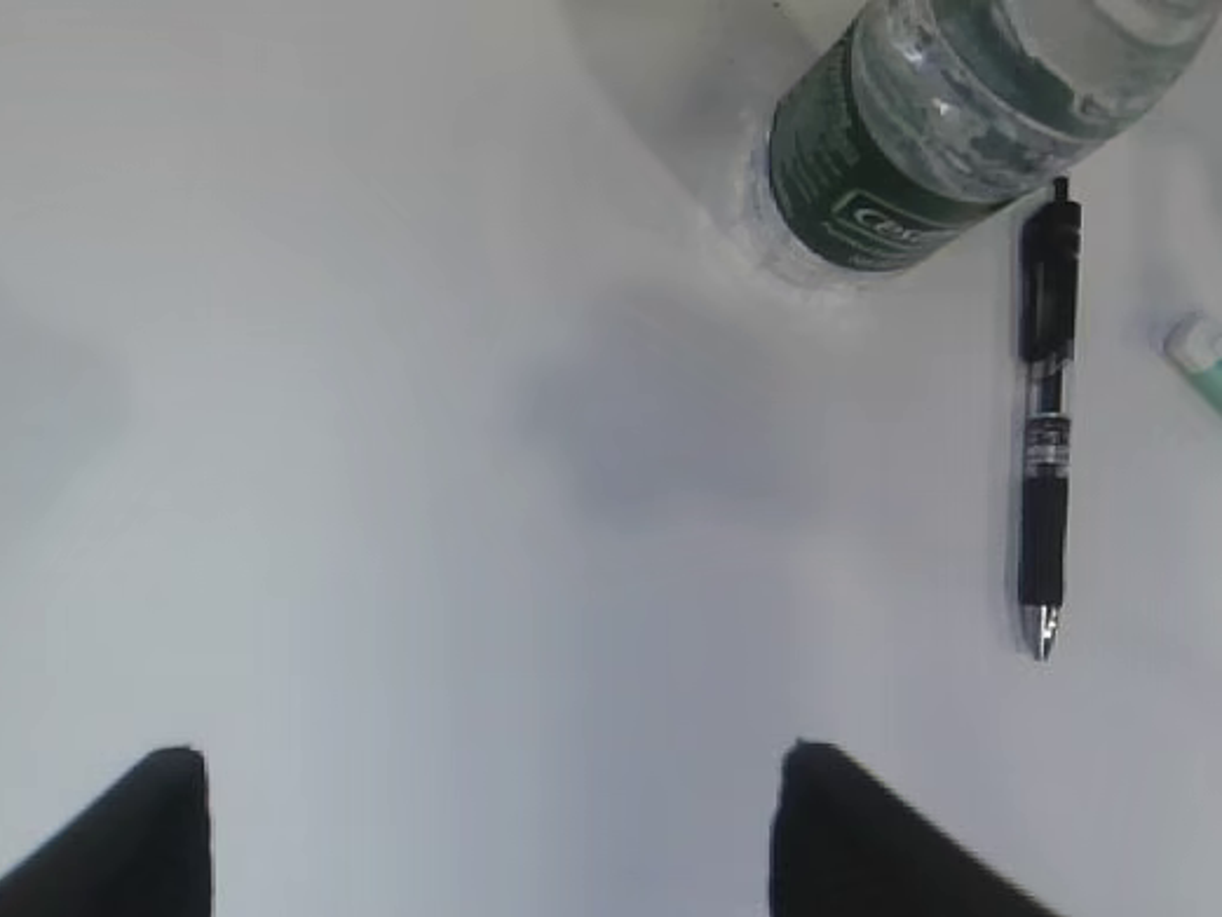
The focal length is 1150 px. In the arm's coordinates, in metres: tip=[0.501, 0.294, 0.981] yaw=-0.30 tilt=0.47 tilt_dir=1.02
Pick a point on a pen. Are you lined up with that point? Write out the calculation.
Pen: pixel (1051, 233)
Spot straight below the gripper: (392, 698)
Error right in the image ≈ 0.197 m
Error up in the image ≈ 0.141 m
Image right, in the arm's axes = (cos(yaw), sin(yaw)) = (cos(-0.30), sin(-0.30)) = (0.955, -0.296)
Image up, in the arm's axes = (-sin(yaw), cos(yaw)) = (0.296, 0.955)
Move = error right * image right + error up * image up = 0.197 * (0.955, -0.296) + 0.141 * (0.296, 0.955) = (0.230, 0.076) m
New position = tip + move = (0.501, 0.294) + (0.230, 0.076) = (0.731, 0.370) m
Length of the move = sqrt(0.230^2 + 0.076^2) = 0.242 m
Lined up (within 0.02 m)? 0.242 >= 0.02, so no
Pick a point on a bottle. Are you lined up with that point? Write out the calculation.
Bottle: pixel (948, 106)
Spot straight below the gripper: (392, 698)
Error right in the image ≈ 0.112 m
Error up in the image ≈ 0.132 m
Image right, in the arm's axes = (cos(yaw), sin(yaw)) = (cos(-0.30), sin(-0.30)) = (0.955, -0.296)
Image up, in the arm's axes = (-sin(yaw), cos(yaw)) = (0.296, 0.955)
Move = error right * image right + error up * image up = 0.112 * (0.955, -0.296) + 0.132 * (0.296, 0.955) = (0.146, 0.093) m
New position = tip + move = (0.501, 0.294) + (0.146, 0.093) = (0.647, 0.387) m
Length of the move = sqrt(0.146^2 + 0.093^2) = 0.173 m
Lined up (within 0.02 m)? 0.173 >= 0.02, so no
